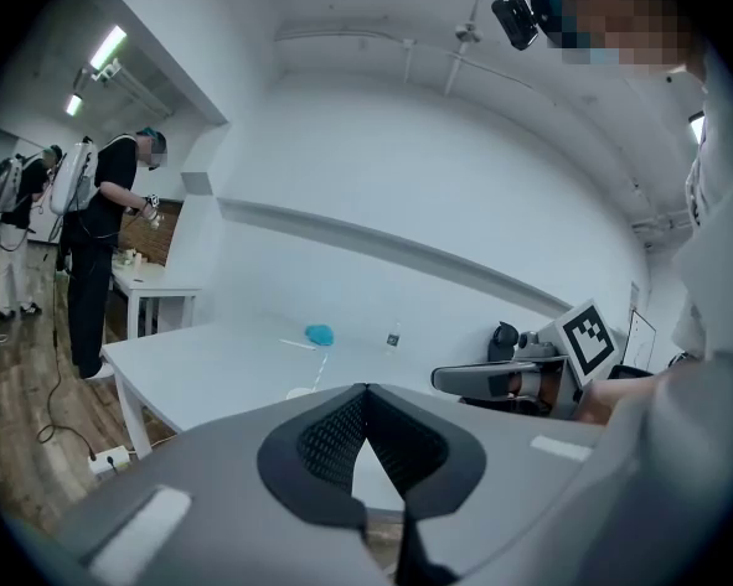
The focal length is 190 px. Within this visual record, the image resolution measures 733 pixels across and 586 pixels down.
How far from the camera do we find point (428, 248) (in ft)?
3.938

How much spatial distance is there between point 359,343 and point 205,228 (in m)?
1.531

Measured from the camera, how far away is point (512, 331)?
1.196 m

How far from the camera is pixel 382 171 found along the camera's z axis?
3.841ft

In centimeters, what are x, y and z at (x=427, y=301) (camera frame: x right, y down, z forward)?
(43.5, 6.1, 130.2)

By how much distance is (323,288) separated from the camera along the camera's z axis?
1.329 metres

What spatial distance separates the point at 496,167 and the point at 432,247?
0.907 metres

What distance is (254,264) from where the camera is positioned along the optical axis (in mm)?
1350

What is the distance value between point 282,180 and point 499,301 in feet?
6.167

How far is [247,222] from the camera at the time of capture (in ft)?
4.442

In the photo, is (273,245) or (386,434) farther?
(273,245)

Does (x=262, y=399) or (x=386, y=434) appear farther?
(x=262, y=399)

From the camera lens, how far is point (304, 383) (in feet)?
1.714

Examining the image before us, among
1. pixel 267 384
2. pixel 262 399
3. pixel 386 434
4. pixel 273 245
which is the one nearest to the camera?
pixel 386 434

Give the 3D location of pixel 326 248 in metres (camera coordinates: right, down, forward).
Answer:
(-0.288, -0.327, 1.328)

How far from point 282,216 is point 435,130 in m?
1.386

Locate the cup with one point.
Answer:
(303,392)

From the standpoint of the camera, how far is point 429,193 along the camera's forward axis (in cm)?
116.0
